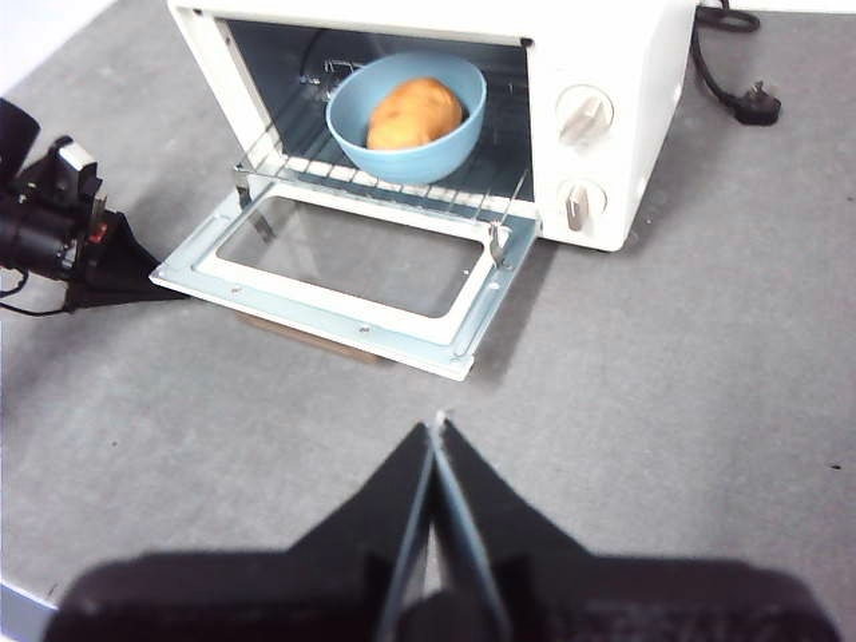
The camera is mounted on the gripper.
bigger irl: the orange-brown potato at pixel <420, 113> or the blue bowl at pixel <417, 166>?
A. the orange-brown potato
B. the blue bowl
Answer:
B
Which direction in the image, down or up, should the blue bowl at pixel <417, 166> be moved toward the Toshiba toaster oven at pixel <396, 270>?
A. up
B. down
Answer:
B
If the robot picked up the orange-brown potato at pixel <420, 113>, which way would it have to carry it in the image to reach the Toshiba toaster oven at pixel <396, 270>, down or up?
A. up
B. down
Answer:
B
